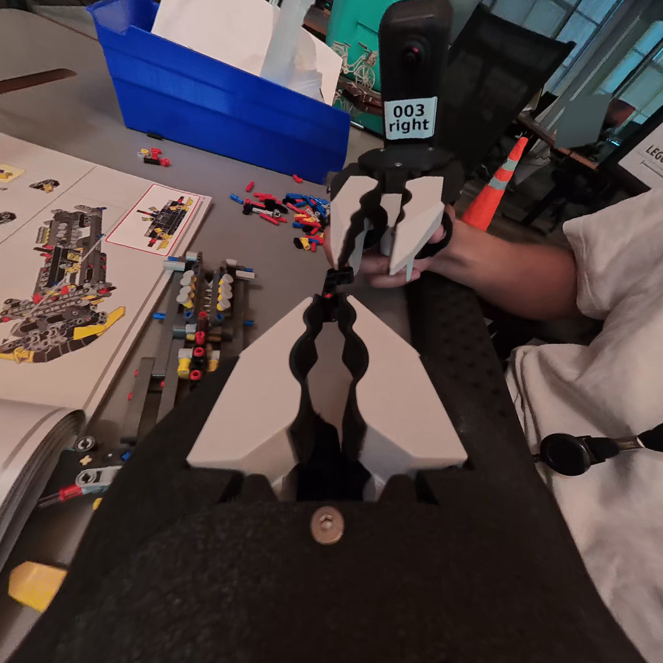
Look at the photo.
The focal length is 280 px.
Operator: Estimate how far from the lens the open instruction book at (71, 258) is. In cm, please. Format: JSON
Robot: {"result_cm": 21.6}
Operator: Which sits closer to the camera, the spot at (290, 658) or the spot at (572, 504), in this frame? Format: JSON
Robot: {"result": "spot at (290, 658)"}
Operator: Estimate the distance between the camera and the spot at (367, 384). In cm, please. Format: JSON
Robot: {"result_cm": 8.5}
